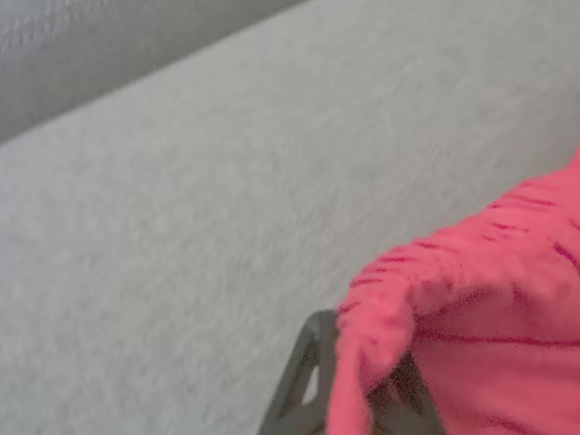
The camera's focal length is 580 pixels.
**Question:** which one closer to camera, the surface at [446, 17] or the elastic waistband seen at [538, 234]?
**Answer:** the elastic waistband seen at [538, 234]

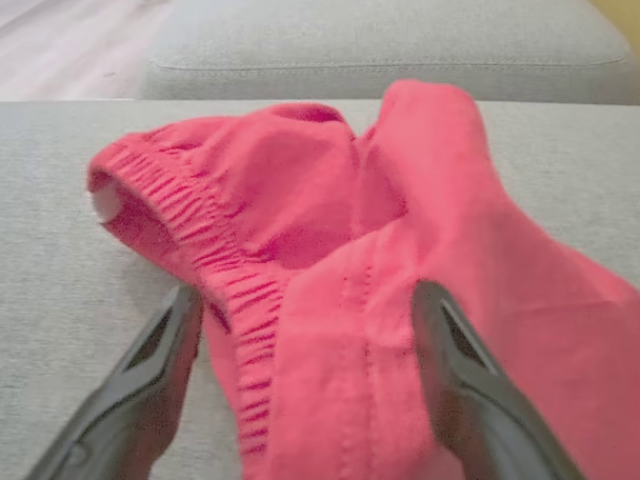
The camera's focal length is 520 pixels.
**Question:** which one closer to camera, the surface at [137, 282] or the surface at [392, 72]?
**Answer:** the surface at [137, 282]

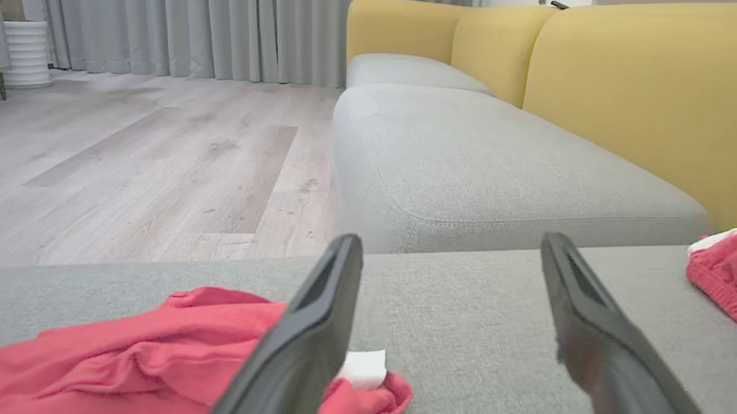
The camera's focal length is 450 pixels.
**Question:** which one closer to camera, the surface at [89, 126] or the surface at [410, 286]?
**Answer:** the surface at [410, 286]

